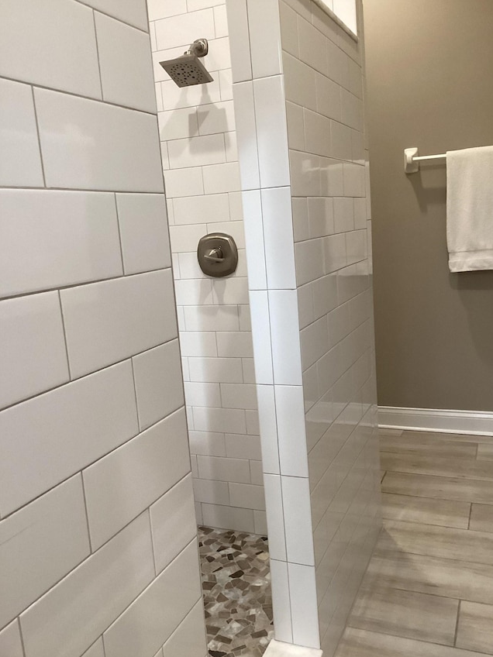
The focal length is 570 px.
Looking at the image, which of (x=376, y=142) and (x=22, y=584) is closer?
(x=22, y=584)

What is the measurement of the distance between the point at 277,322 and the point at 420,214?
72.7 inches

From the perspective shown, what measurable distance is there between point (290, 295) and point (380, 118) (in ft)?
6.39

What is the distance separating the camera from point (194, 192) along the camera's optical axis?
2.07 m

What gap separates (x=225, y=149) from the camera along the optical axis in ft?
6.54

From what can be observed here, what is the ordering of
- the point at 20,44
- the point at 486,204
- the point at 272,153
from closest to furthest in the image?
1. the point at 20,44
2. the point at 272,153
3. the point at 486,204

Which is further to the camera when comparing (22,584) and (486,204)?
(486,204)

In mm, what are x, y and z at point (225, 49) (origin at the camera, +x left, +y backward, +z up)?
(72, -1918, 944)

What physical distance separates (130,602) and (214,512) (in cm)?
165

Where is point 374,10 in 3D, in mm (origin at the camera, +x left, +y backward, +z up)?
(-629, -2790, 1569)

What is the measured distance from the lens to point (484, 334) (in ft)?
9.45

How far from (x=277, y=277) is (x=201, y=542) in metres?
1.34

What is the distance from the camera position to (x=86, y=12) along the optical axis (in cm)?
63

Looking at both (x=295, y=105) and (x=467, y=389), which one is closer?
(x=295, y=105)

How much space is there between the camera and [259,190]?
1294mm

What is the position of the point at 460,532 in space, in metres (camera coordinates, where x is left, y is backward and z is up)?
(-0.80, -2.13, -0.77)

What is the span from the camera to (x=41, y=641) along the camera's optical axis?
581mm

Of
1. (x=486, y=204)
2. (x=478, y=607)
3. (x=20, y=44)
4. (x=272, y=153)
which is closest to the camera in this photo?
(x=20, y=44)

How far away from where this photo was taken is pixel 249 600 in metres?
1.86

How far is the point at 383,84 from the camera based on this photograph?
2850 mm

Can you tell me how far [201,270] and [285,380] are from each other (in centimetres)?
87

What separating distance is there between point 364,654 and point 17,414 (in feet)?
4.77

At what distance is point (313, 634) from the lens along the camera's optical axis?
4.91 ft
